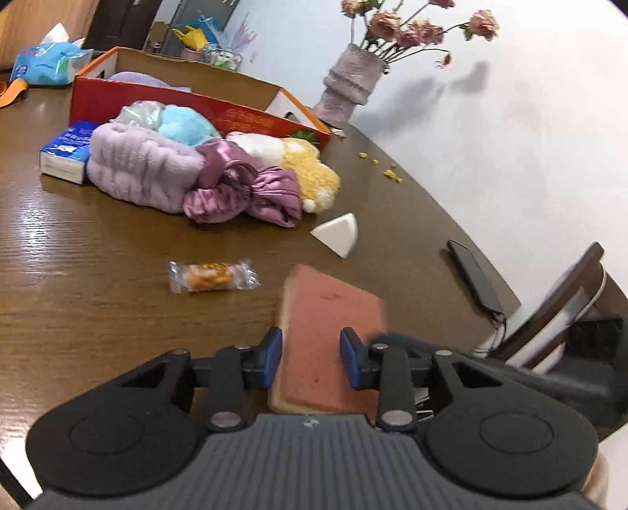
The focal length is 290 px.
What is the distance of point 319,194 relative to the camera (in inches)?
11.81

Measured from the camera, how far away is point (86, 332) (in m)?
0.124

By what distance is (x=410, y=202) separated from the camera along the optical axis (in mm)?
580

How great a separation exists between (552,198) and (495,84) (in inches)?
13.31

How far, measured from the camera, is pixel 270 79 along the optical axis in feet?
4.724

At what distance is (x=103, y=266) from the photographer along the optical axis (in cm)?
15.7

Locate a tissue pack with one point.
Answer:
(66, 151)

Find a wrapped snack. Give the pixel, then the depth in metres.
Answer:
(211, 275), 0.184 metres

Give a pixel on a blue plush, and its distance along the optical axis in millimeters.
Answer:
(184, 126), 229 millimeters

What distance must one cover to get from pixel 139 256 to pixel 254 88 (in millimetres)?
436

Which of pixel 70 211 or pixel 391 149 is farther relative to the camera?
pixel 391 149

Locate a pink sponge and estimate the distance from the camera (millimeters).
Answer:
(327, 334), 171 millimeters

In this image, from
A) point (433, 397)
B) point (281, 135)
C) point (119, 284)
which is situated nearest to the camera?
point (433, 397)

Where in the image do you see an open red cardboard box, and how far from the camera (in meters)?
(164,98), 0.239 meters

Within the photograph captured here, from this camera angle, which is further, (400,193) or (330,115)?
(330,115)

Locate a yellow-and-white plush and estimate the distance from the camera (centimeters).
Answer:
[305,169], 30.3 centimeters

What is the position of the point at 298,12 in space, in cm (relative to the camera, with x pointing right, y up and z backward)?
(-8.9, 145.5, -124.7)

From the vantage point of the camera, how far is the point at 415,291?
333 mm

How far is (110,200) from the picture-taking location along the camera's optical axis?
0.196 meters

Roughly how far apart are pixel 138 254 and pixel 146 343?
70 millimetres

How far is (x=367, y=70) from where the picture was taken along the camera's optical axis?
0.631 m

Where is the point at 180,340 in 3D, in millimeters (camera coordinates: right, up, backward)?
(-78, -46, -155)

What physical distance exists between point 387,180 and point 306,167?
357 mm
